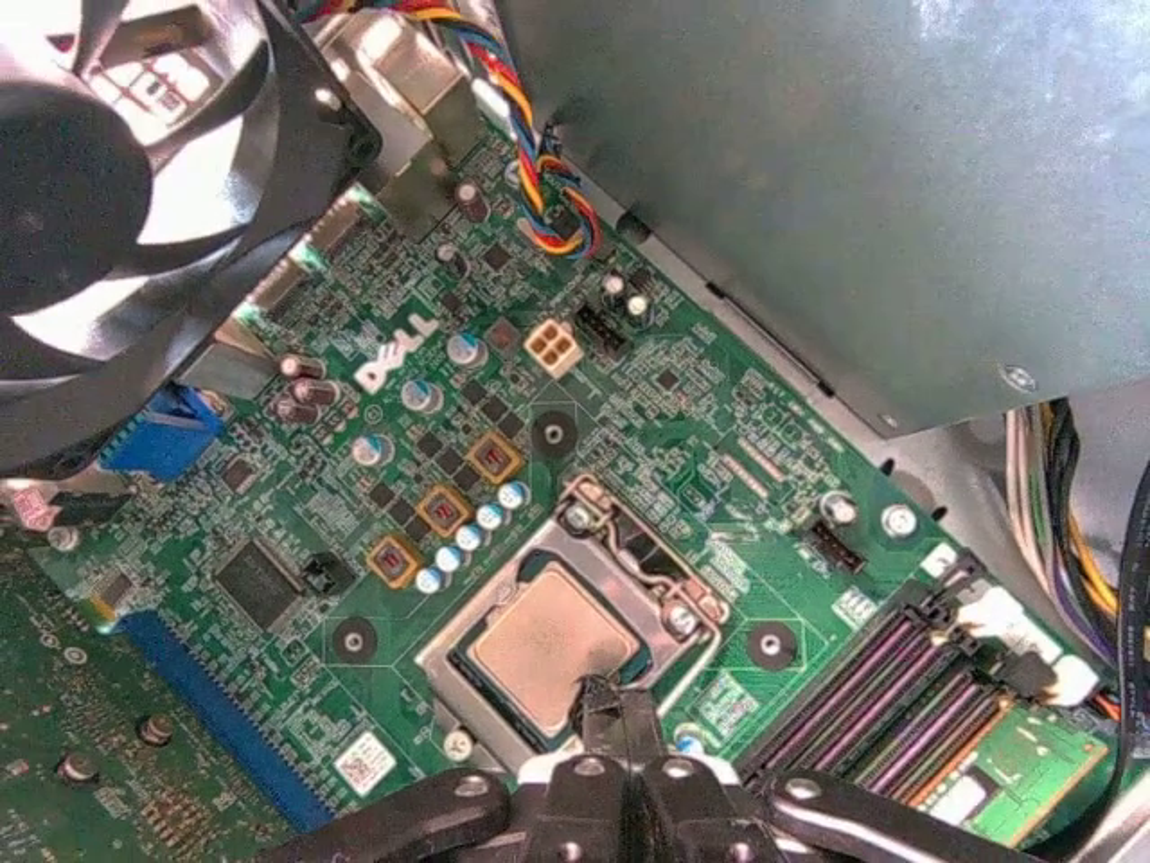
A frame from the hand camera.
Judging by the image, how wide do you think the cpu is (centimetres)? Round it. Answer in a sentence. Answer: Measured across, the cpu comes to 3cm.
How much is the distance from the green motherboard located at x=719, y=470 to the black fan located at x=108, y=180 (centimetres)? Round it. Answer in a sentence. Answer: The actual distance between the green motherboard and the black fan is close to 14cm.
